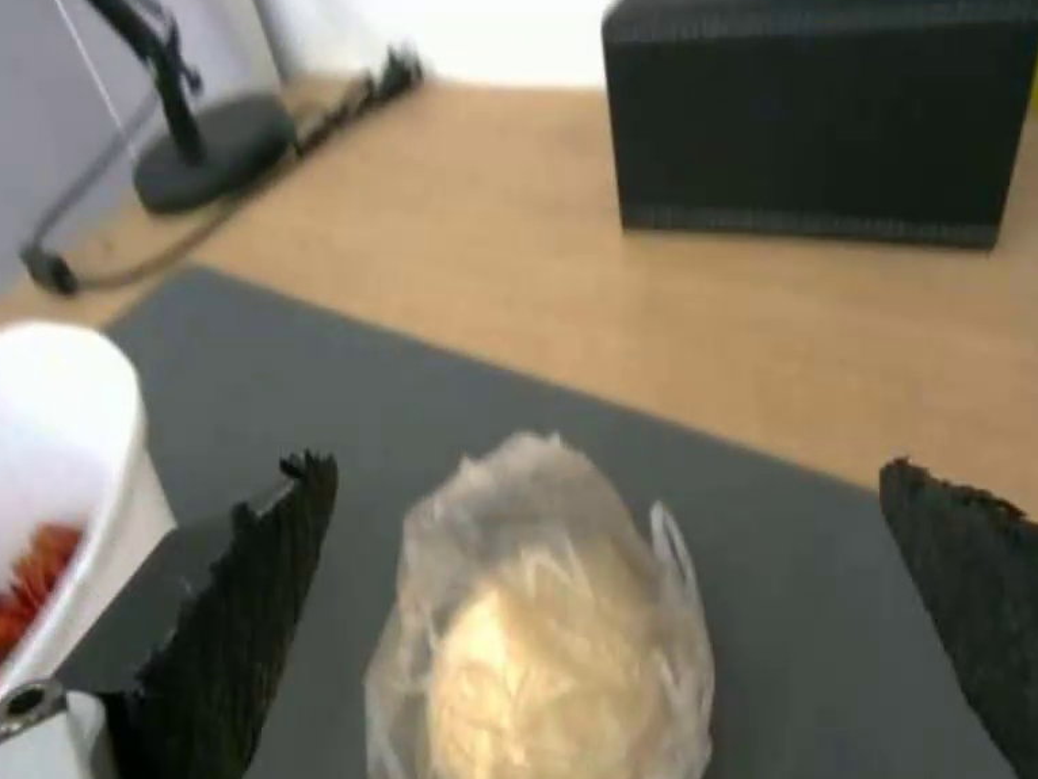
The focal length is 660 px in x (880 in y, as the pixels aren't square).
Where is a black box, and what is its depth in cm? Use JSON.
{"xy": [840, 114], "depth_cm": 32.7}
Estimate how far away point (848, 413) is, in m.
0.28
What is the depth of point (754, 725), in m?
0.22
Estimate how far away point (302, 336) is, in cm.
41.6
